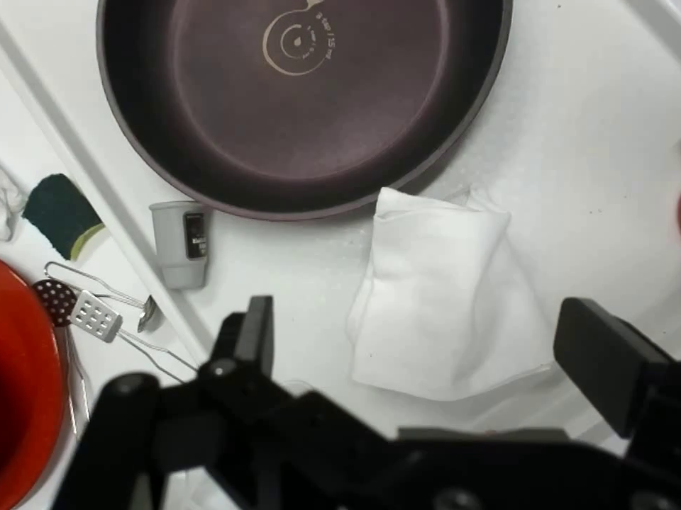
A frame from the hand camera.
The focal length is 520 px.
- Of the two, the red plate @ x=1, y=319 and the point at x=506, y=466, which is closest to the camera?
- the point at x=506, y=466
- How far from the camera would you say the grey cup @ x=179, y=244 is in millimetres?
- 418 mm
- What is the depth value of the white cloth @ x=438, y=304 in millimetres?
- 364 mm
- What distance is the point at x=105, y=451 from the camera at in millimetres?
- 85 mm
